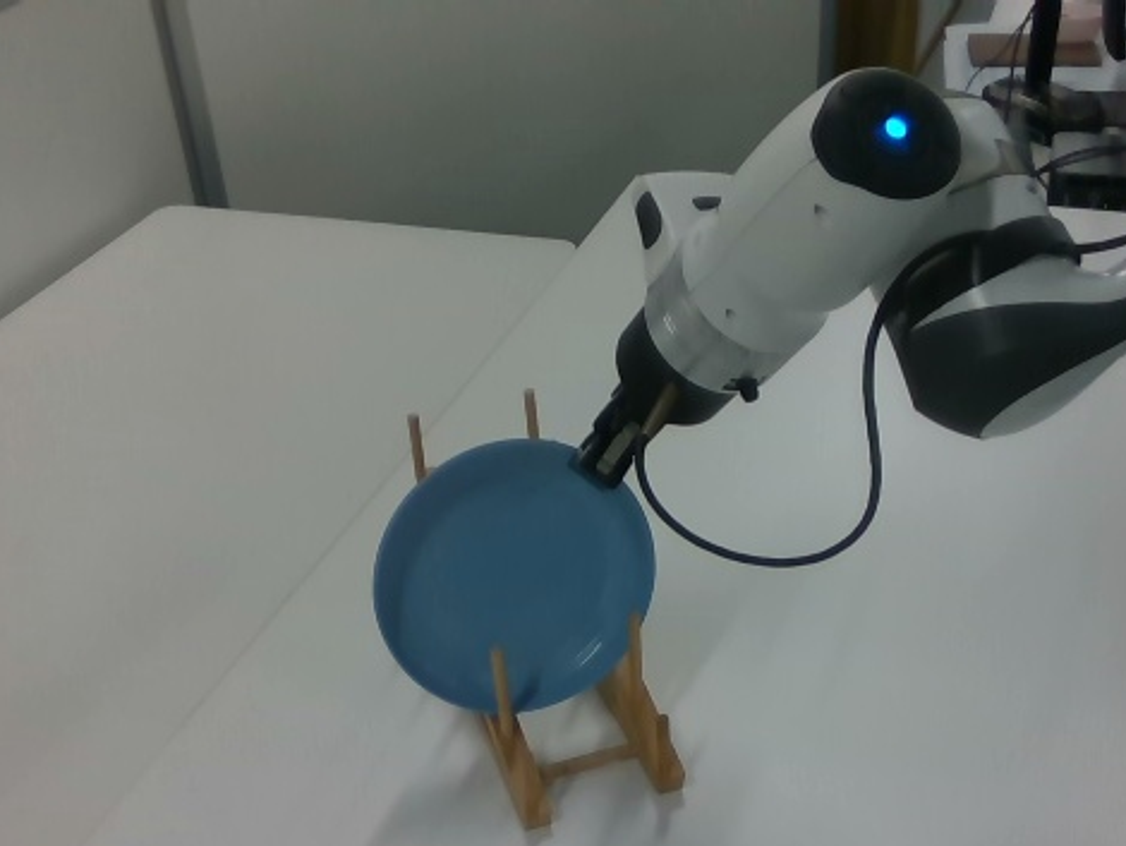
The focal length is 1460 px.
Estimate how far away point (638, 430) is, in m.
0.863
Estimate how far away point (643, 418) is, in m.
0.850
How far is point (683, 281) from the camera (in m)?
0.760
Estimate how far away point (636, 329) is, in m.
0.829
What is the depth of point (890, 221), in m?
0.668
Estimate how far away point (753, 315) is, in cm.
74.1
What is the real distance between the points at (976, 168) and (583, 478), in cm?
33.2
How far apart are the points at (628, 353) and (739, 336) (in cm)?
9.6
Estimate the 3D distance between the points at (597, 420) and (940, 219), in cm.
25.5
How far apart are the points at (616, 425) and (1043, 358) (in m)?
0.252
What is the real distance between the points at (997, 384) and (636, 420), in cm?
21.9
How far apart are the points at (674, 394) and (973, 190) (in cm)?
19.3
